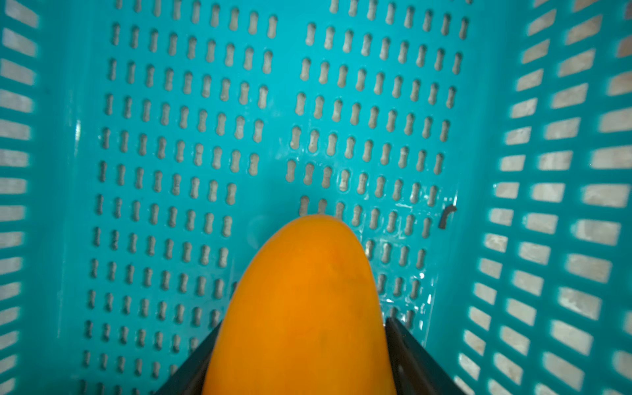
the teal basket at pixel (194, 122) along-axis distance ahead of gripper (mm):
51
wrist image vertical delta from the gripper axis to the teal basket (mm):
71 up
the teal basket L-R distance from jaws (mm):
57 to the left
